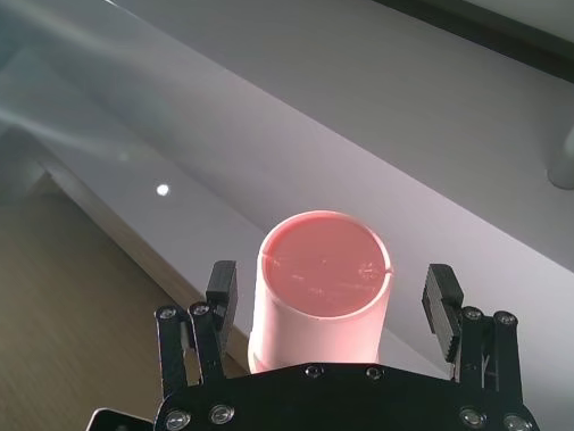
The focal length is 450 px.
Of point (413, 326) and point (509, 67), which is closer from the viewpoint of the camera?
point (509, 67)

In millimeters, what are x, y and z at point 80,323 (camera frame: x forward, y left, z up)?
(1136, 520, -272)

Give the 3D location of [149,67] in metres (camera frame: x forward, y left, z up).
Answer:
(1.093, 0.332, 0.357)

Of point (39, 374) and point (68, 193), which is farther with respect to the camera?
point (68, 193)

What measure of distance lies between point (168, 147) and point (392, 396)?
1.315m

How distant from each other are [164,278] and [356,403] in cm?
117.5

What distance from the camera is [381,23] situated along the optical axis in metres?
0.915

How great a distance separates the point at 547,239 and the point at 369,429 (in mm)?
575

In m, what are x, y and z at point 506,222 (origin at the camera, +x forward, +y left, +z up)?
(0.604, -0.302, -0.009)

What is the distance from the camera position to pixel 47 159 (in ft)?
5.135

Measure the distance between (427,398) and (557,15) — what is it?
82.7 centimetres

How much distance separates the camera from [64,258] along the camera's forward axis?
1.284 meters

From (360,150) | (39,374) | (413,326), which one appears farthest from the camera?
(39,374)

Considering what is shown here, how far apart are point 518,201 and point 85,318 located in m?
1.028

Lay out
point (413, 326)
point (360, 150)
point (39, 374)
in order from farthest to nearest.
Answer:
point (39, 374) > point (413, 326) > point (360, 150)

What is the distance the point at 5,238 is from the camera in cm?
132.7

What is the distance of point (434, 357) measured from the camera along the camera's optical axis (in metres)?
0.959

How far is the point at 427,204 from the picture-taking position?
67.0cm

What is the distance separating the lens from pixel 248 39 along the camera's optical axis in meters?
0.901

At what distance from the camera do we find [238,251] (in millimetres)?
1207

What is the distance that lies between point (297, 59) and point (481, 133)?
0.365 metres

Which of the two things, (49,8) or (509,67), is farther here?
(49,8)

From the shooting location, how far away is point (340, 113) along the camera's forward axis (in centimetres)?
75.6
